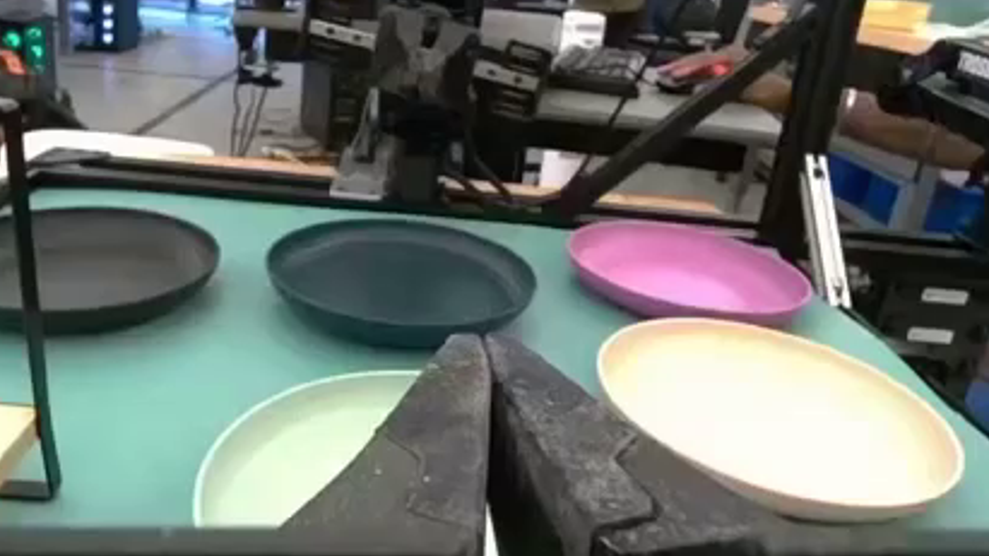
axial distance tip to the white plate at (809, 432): 29.0 centimetres
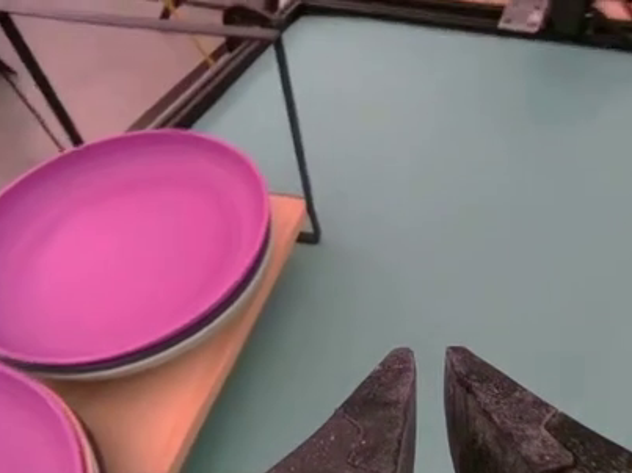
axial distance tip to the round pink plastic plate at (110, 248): 23.2 centimetres
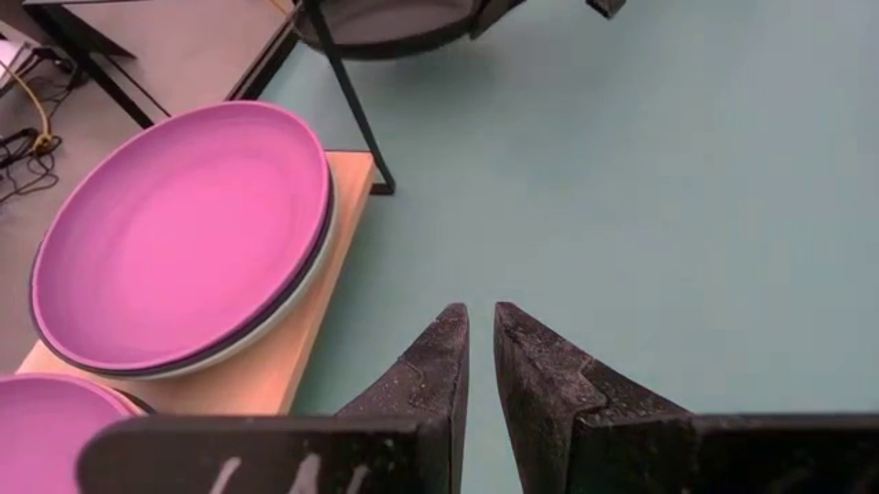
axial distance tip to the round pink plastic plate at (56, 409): 9.3 centimetres
